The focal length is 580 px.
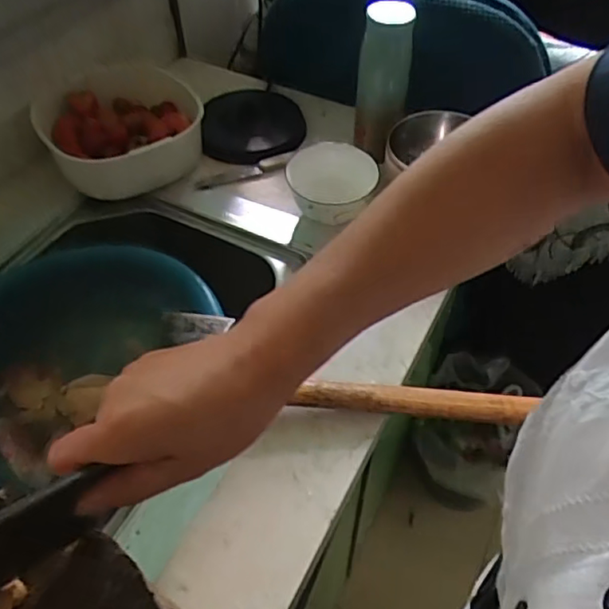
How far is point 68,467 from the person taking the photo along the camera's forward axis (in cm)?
27.0

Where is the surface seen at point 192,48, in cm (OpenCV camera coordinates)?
(-23.4, -53.6, 119.6)

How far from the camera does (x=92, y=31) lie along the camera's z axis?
2.760 ft

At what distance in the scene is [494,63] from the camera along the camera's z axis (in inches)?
30.61

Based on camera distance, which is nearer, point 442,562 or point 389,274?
point 389,274

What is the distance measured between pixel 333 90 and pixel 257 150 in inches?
15.70

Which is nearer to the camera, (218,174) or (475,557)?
(218,174)

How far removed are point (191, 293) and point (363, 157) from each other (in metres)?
0.266

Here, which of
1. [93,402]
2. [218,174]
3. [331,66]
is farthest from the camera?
[331,66]

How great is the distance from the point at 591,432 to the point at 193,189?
644 millimetres

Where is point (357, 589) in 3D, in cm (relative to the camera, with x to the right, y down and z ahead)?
(10.8, 58.0, 120.0)

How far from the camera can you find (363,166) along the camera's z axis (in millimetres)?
699

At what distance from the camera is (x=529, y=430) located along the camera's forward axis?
0.315 metres

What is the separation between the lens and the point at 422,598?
4.030 feet

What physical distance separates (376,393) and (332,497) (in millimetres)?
101

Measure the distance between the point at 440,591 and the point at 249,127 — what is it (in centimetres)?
102.3

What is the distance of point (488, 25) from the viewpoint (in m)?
0.710

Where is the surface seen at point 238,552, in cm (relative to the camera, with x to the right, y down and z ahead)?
(-5.4, 20.3, 48.3)

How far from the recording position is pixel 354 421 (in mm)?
552

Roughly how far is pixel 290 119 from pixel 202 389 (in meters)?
0.644

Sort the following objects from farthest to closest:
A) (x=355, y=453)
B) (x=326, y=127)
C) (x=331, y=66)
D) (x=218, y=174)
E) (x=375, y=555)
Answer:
(x=375, y=555) > (x=331, y=66) > (x=326, y=127) > (x=218, y=174) > (x=355, y=453)

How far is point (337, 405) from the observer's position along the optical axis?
539 mm

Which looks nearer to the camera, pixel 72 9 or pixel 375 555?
pixel 72 9
